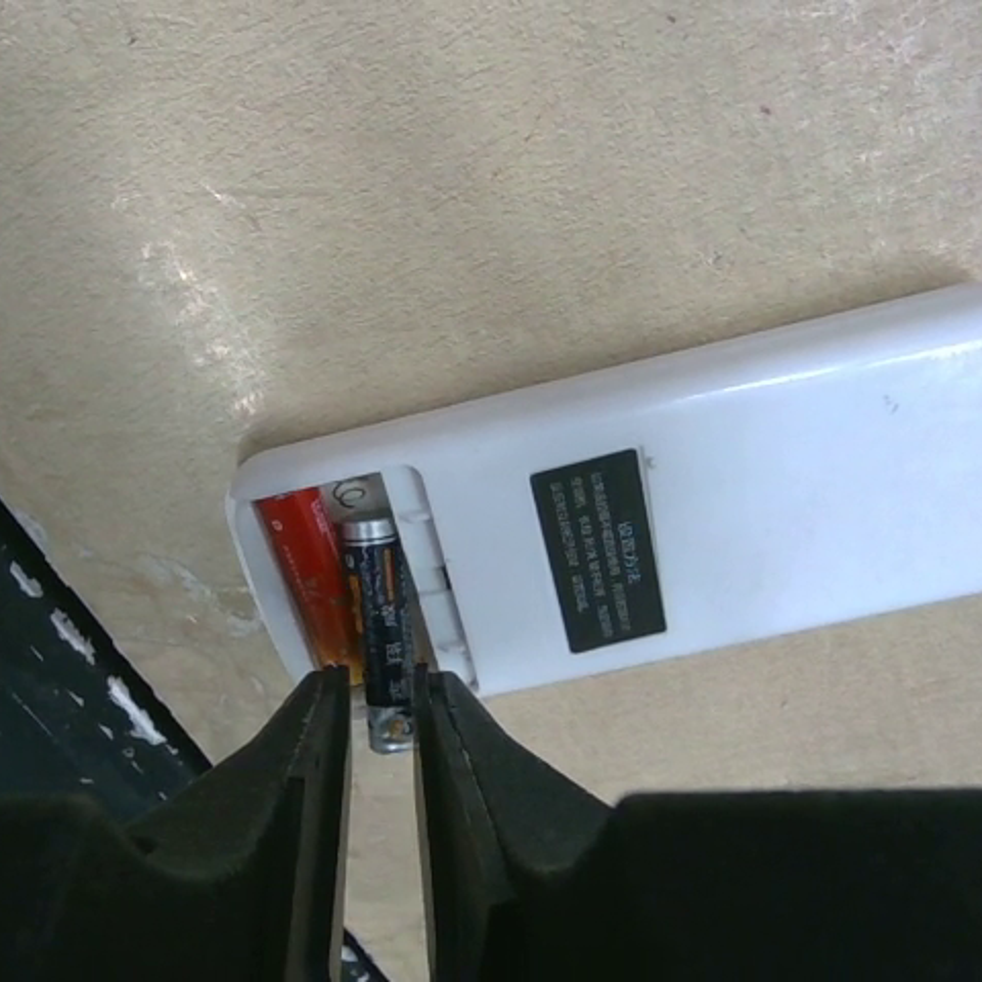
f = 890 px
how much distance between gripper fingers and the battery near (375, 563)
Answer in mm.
16
